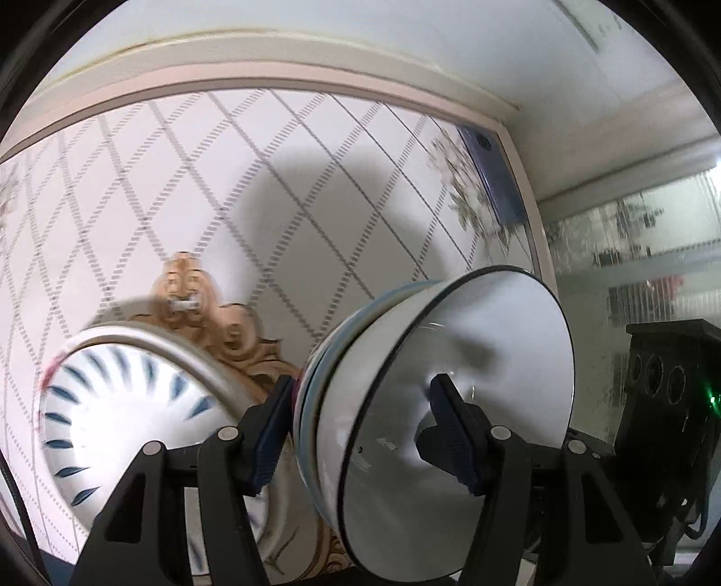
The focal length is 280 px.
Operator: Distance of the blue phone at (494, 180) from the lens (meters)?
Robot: 0.327 meters
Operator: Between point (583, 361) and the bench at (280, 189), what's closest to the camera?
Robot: the bench at (280, 189)
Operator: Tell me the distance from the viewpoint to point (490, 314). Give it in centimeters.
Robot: 11.4 centimeters
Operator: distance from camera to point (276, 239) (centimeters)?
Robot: 21.2 centimeters
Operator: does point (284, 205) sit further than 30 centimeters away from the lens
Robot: no
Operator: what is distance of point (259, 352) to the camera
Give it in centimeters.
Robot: 19.7 centimeters
